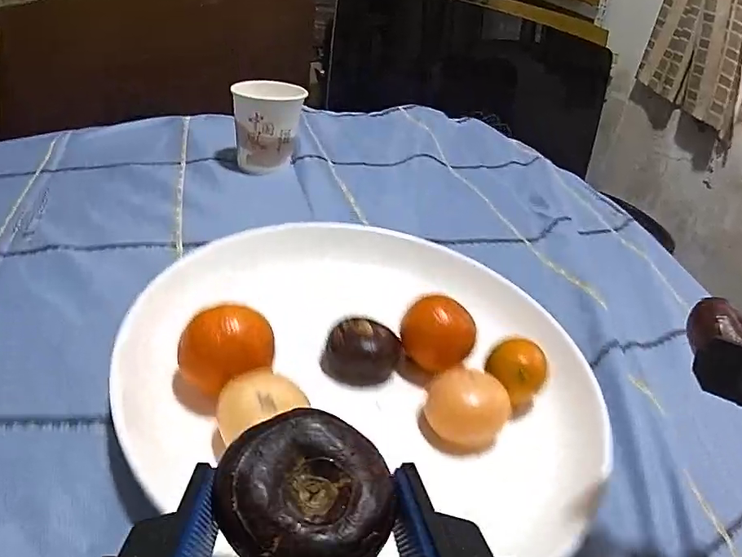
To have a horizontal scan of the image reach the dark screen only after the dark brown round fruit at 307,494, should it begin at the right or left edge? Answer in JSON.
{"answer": "left"}

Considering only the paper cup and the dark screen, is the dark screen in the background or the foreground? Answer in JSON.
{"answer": "the background"}

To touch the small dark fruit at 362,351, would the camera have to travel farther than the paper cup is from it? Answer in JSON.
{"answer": "no"}

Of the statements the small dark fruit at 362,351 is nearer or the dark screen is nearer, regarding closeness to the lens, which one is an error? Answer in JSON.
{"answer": "the dark screen is nearer"}

